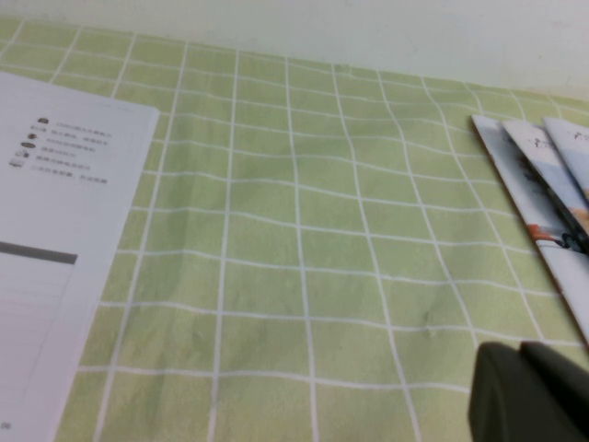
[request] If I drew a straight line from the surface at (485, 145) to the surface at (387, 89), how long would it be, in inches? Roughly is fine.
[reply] 4 inches
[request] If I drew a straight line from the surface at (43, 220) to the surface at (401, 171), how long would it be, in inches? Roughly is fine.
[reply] 11 inches
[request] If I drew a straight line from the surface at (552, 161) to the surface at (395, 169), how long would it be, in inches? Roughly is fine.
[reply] 7 inches
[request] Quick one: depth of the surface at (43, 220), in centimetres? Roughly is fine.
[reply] 33 centimetres
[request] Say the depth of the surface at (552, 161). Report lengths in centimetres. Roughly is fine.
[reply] 52 centimetres
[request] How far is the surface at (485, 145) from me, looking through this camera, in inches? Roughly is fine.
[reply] 21 inches
